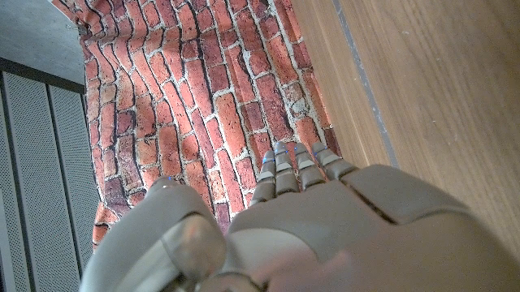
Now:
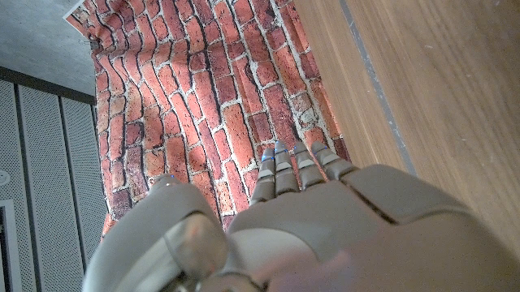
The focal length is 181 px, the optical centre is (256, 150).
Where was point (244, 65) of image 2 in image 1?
[237, 54]
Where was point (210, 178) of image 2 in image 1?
[203, 166]
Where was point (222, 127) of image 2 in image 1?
[214, 116]
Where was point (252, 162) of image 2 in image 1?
[244, 151]
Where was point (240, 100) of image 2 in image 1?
[232, 90]
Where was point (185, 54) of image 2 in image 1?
[177, 42]
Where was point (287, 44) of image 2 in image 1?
[280, 33]
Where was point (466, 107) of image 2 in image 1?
[436, 89]
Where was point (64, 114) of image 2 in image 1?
[52, 103]
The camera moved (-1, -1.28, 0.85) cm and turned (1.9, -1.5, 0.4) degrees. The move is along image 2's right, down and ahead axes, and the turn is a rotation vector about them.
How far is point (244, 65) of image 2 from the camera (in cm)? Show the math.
Match in image 1: (237, 54)
Lens distortion: small, but non-square pixels can throw off triangulation
Depth: about 59.1 cm
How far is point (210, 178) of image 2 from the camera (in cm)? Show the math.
Match in image 1: (203, 166)
Lens distortion: small
With the camera's turn undone = (203, 166) rotated by (-1.9, 1.5, -0.4) degrees = (208, 172)
Parallax in y = 172 - 178 = -6 px, too small to triangulate
Depth: about 61.3 cm
